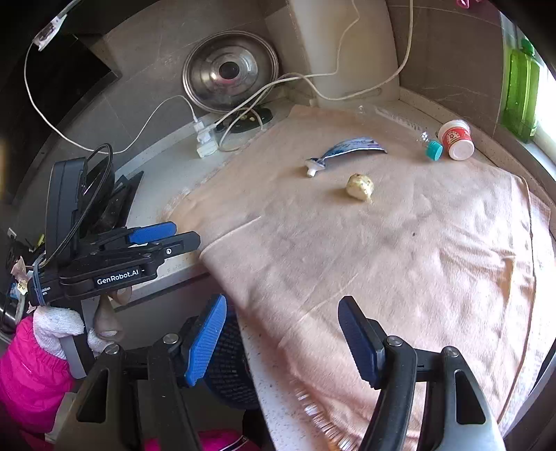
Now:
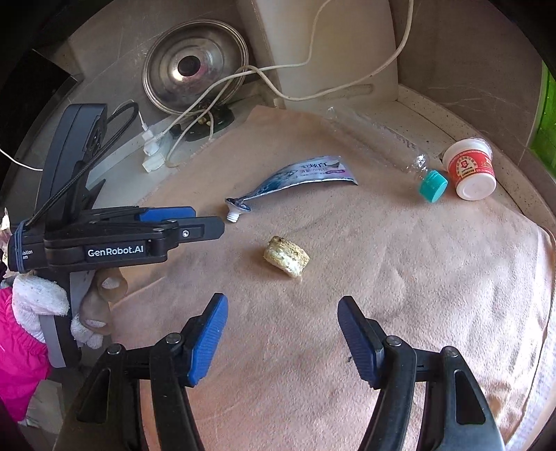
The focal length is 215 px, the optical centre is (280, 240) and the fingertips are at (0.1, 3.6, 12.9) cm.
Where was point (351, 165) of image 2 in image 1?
[380, 142]
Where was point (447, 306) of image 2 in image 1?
[456, 209]
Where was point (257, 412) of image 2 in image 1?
[371, 276]
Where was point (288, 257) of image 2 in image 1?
[365, 183]
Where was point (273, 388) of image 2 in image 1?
[376, 258]
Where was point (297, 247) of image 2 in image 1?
[367, 179]
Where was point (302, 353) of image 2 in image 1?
[386, 237]
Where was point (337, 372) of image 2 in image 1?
[410, 242]
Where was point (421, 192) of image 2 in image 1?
[427, 154]
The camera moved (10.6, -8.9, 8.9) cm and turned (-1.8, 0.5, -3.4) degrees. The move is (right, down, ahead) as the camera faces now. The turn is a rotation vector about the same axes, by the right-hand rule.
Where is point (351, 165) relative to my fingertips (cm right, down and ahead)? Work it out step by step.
Same point in image 1: (380, 142)
Lens distortion: too large to triangulate
Depth by eye ≈ 25.1 cm
Right of the camera ≈ 9.1 cm
Down from the camera ≈ -9.6 cm
From the fingertips = (right, down, depth) − fingertips = (9.1, -9.6, 25.1) − (0.1, 3.6, 12.9) = (9.0, -13.2, 12.2) cm
Between the fingers? no
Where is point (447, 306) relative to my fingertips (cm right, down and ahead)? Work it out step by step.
Same point in image 1: (456, 209)
Lens distortion: too large to triangulate
Depth by eye ≈ 13.1 cm
Right of the camera ≈ 13.8 cm
Down from the camera ≈ 5.5 cm
From the fingertips = (right, down, depth) − fingertips = (13.8, 5.5, 13.1) − (0.1, 3.6, 12.9) = (13.7, 1.9, 0.2) cm
Between the fingers? no
